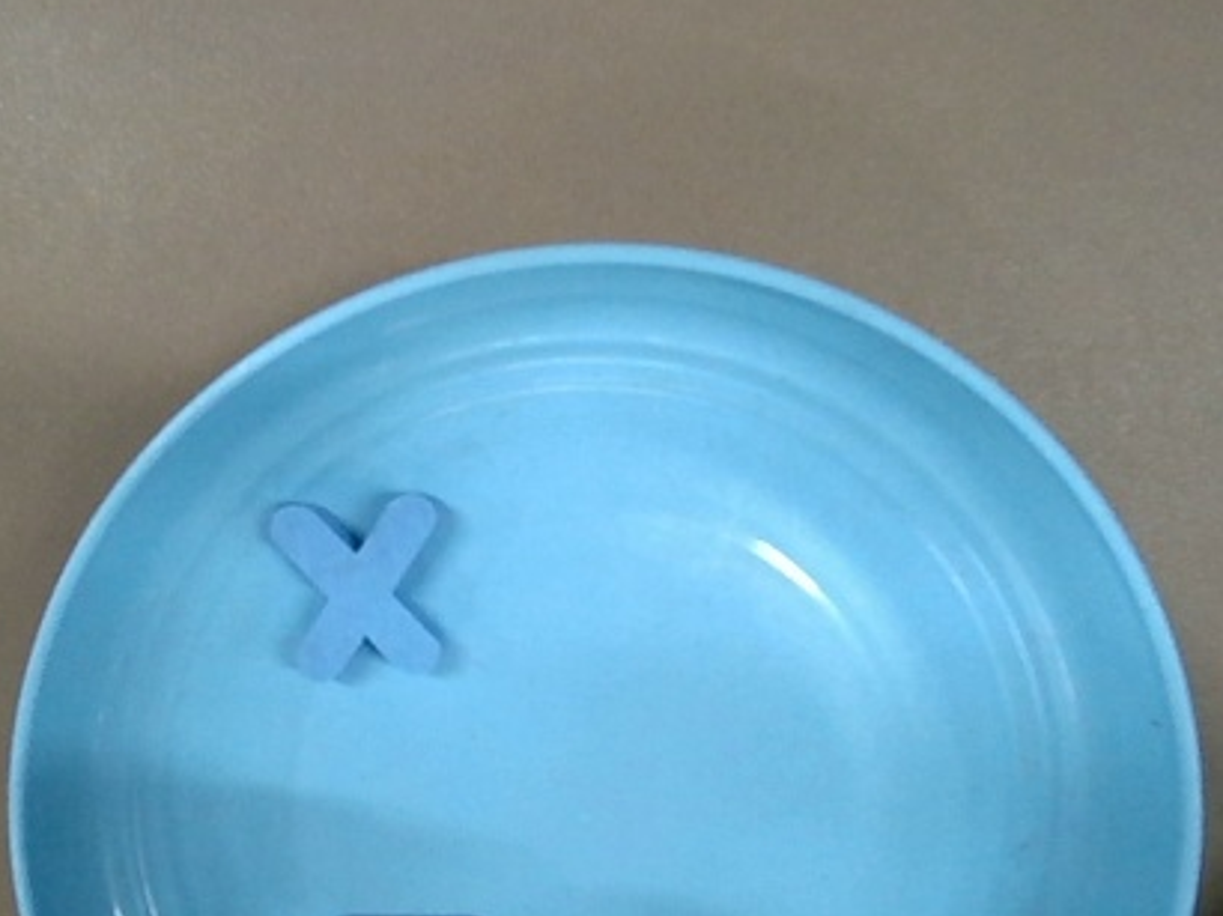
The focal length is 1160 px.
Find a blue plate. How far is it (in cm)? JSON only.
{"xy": [774, 690], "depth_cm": 20.7}
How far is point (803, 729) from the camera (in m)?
0.208
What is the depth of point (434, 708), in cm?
21.2
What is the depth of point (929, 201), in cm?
19.6
